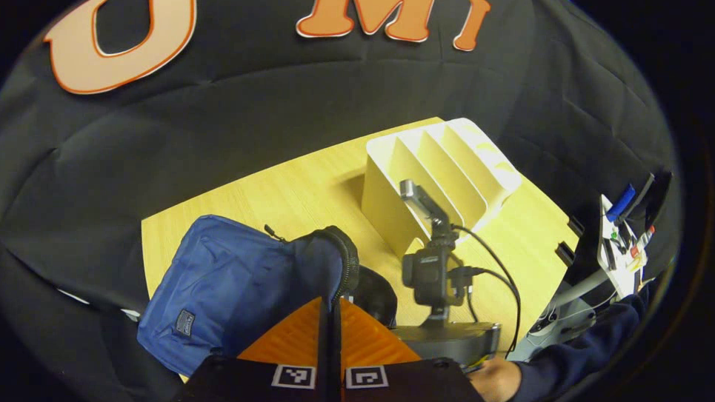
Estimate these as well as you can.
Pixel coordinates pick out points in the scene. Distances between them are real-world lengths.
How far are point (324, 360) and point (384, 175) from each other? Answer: about 36.4 cm
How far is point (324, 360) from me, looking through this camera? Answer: about 7.5 cm
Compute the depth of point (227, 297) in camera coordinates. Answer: about 30.0 cm
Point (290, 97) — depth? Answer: about 46.7 cm
